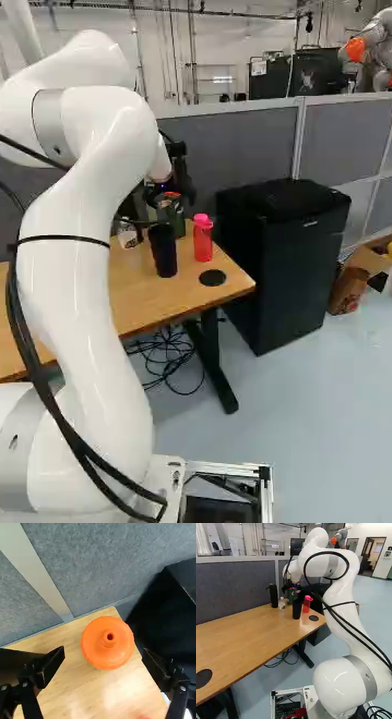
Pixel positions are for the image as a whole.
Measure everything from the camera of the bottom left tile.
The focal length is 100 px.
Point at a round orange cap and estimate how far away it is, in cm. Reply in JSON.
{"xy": [107, 644], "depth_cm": 10.8}
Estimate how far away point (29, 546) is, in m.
0.138
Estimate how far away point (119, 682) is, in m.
0.285
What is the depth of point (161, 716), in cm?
26.0
